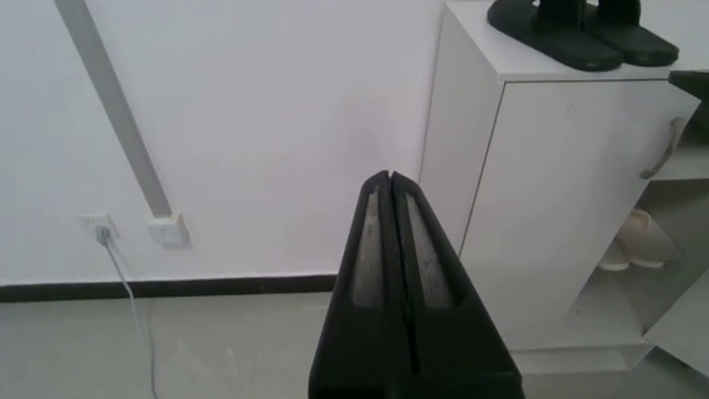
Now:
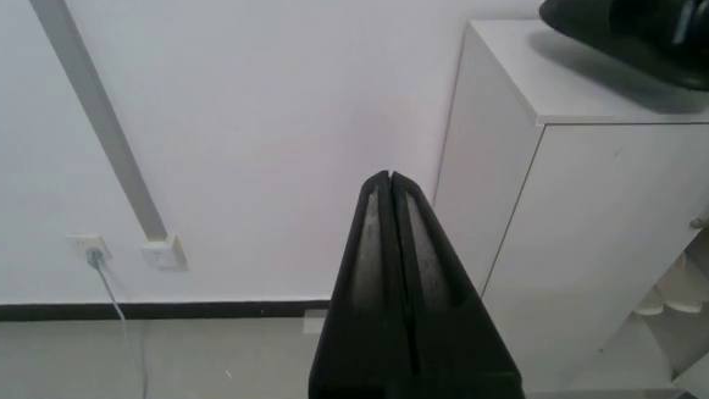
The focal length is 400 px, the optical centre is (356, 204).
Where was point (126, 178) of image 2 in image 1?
[134, 157]
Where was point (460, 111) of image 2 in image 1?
[440, 86]
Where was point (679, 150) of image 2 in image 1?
[620, 105]
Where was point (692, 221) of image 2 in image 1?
[641, 172]
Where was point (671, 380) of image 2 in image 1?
[642, 335]
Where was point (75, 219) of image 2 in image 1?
[85, 198]
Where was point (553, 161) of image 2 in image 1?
[513, 116]
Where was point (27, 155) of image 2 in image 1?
[42, 137]
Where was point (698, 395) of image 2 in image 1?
[667, 348]
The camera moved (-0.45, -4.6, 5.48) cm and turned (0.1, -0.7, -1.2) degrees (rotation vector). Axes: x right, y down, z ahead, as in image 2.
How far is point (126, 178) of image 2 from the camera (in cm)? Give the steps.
Match in image 1: (134, 157)
Lens distortion: small
Without the rotation = (134, 157) rotated by (-0.1, 0.7, 1.2) degrees = (141, 153)
Disparity in y = 153 - 178 = -25 px
Pixels from centre = 153 - 204 = -51 px
Depth = (focal length * move down - pixels from centre * move ahead) / disparity = (400 * (-4.6) - (-51) * 5.48) / (-25) = (-1840 - (-279.48)) / (-25) = -1560.52 / (-25) = 62.4 cm
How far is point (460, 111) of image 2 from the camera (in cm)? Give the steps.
Match in image 1: (440, 86)
Lens distortion: small
Without the rotation = (440, 86) rotated by (-0.1, 0.7, 1.2) degrees = (448, 88)
Disparity in y = 88 - 111 = -23 px
Pixels from centre = 88 - 204 = -116 px
Depth = (focal length * move down - pixels from centre * move ahead) / disparity = (400 * (-4.6) - (-116) * 5.48) / (-23) = (-1840 - (-635.68)) / (-23) = -1204.32 / (-23) = 52.4 cm
